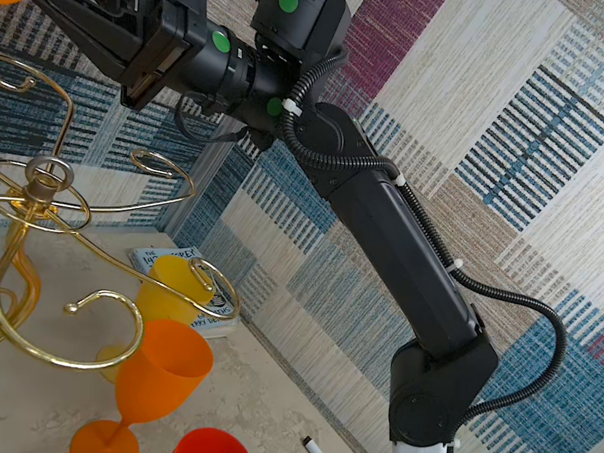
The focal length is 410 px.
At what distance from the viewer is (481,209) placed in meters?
0.702

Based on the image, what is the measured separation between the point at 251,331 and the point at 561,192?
680 mm

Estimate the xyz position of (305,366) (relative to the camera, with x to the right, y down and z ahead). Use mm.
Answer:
(9, 284, 879)

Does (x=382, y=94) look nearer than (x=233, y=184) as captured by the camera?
Yes

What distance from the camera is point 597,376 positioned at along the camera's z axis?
61.3 centimetres

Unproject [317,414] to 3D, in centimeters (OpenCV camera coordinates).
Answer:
(3.1, 34.5, 78.4)

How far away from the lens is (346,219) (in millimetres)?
364

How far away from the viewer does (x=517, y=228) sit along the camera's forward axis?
0.673 meters

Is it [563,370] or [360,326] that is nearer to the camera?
[563,370]

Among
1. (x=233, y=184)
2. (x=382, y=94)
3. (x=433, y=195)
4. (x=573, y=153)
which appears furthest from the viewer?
(x=233, y=184)

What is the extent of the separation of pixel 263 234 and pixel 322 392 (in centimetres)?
34.2

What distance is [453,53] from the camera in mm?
729

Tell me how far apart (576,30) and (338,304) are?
24.36 inches

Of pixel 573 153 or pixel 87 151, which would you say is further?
pixel 87 151

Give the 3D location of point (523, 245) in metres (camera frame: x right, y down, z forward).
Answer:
(0.388, 0.030, 0.667)

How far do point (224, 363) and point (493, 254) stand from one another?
51.5 centimetres

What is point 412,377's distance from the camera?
0.369 meters

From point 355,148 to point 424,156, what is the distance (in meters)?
0.452

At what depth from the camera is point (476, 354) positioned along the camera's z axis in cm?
34.5

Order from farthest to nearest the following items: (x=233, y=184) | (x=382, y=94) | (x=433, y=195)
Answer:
1. (x=233, y=184)
2. (x=382, y=94)
3. (x=433, y=195)

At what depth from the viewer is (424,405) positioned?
14.14 inches

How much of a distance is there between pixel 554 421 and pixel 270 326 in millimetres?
594

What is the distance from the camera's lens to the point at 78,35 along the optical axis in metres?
0.304
